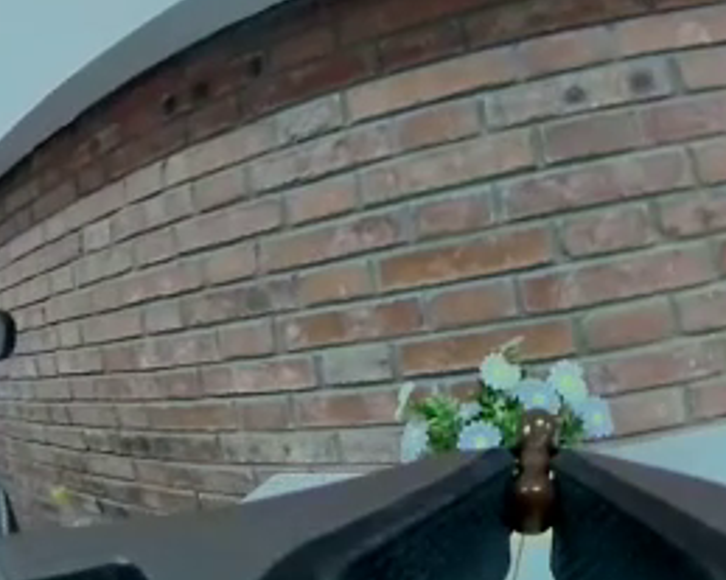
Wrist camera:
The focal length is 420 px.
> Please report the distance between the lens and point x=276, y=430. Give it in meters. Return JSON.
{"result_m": 0.685}
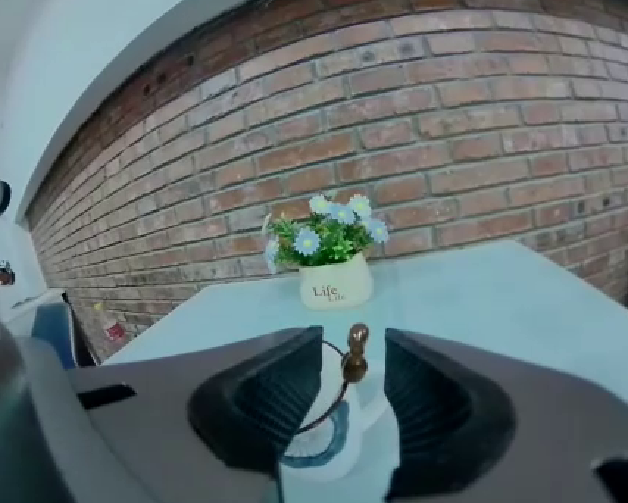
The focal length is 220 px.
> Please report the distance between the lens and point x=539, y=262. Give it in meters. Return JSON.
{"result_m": 0.272}
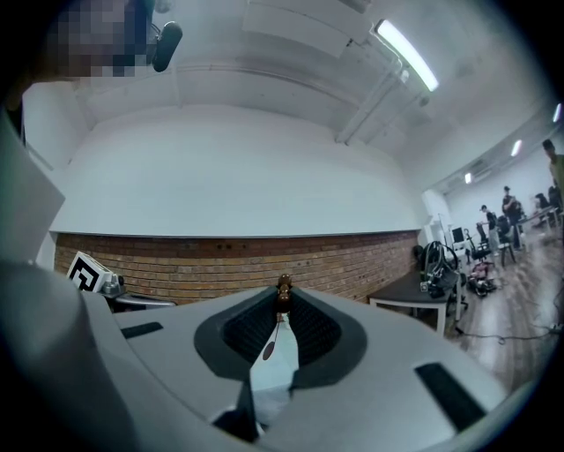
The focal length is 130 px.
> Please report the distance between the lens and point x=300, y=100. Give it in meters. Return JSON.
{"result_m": 1.346}
